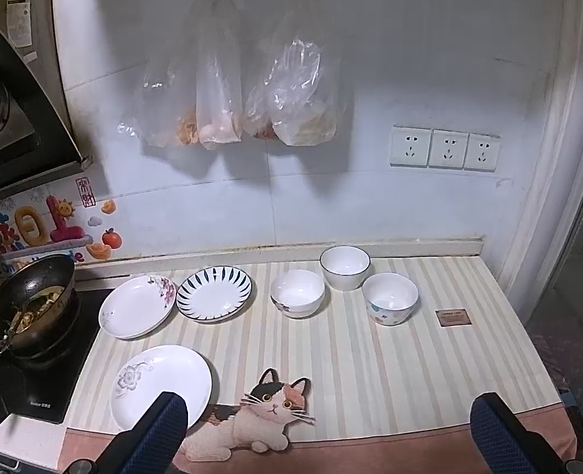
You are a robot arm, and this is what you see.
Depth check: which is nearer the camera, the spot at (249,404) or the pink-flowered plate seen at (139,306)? spot at (249,404)
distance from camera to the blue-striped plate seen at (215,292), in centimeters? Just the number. 78.1
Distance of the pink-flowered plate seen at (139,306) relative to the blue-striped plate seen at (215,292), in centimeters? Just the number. 19.9
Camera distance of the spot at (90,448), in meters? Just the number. 0.451
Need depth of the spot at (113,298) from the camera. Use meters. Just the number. 0.777
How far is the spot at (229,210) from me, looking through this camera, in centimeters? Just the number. 79.2
